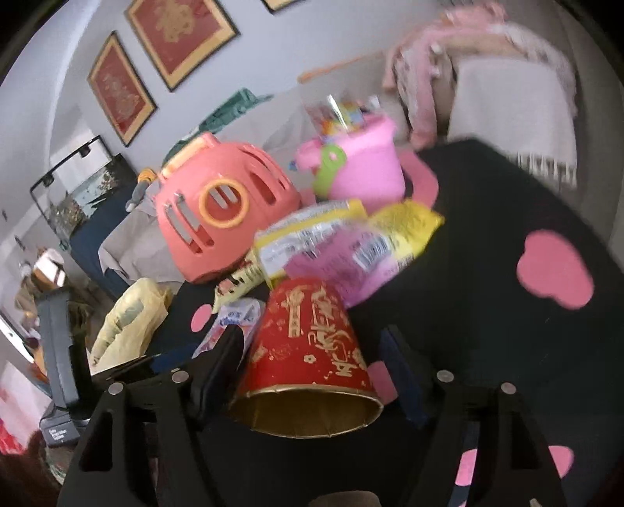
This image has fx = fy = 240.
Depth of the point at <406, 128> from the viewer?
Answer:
51.4 centimetres
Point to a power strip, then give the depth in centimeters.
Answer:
I'd need a view that shows the power strip, and this one doesn't.
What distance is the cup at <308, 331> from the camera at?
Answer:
10.3 centimetres
